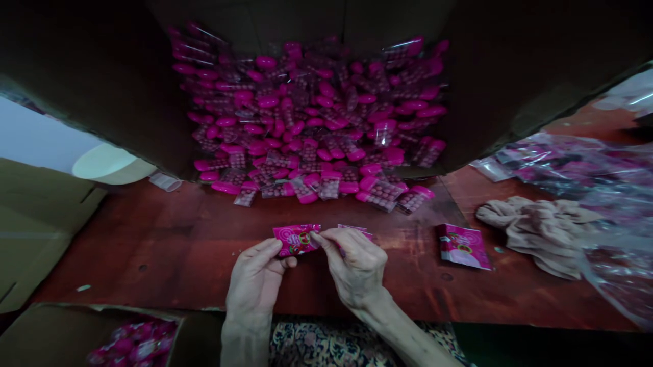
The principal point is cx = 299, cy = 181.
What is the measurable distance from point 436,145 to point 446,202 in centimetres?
14.2

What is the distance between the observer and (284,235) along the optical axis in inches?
8.76

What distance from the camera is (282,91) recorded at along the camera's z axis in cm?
32.2

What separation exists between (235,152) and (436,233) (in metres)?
0.436

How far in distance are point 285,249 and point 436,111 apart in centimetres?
40.1

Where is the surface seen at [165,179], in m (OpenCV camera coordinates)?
(-0.317, -0.007, 0.381)

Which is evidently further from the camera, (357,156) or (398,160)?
(357,156)

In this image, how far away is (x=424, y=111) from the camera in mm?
294

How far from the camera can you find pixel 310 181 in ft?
1.013

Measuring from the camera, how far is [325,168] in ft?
1.050

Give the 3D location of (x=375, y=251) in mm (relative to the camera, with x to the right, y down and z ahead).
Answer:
(83, 100, 174)

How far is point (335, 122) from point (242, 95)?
19.4cm

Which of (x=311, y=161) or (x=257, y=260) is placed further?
(x=311, y=161)

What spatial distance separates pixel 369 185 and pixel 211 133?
1.139 ft

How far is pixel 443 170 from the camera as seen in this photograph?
31.0 cm

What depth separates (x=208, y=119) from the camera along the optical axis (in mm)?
333

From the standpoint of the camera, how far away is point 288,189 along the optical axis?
32.2 cm

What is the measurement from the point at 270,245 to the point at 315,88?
400mm

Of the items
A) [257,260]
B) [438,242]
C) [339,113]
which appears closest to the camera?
[257,260]

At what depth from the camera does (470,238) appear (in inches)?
9.76

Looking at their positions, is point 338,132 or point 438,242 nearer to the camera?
point 438,242

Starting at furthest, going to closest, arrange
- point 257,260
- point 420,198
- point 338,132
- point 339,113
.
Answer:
point 338,132 > point 339,113 > point 420,198 > point 257,260

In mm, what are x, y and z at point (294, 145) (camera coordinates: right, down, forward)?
(-11, -105, 345)
